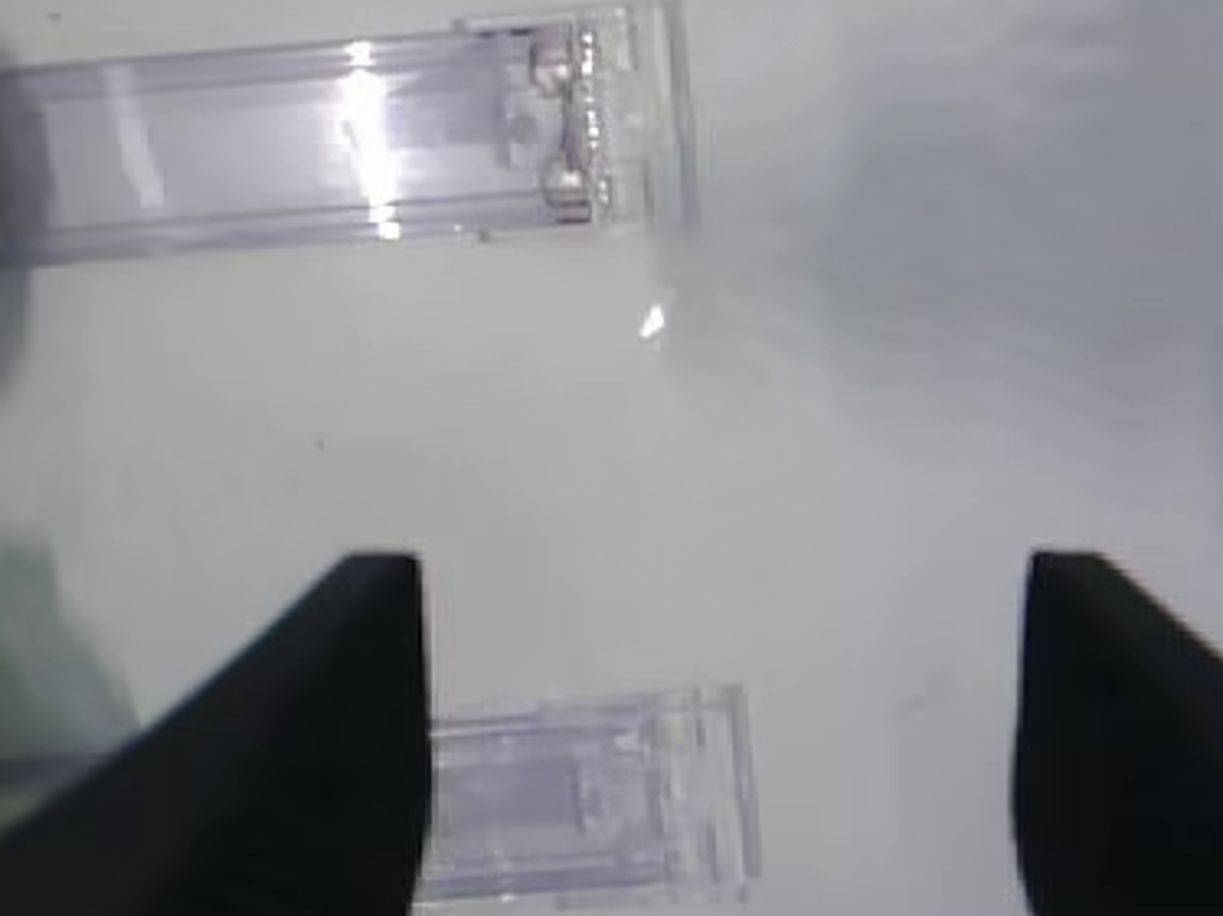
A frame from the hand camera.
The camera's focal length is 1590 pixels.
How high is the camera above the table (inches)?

The camera is at 10.7 inches.

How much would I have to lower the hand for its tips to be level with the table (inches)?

The tips are 6.2 inches up.

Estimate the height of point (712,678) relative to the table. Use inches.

Its height is 0.0 inches.

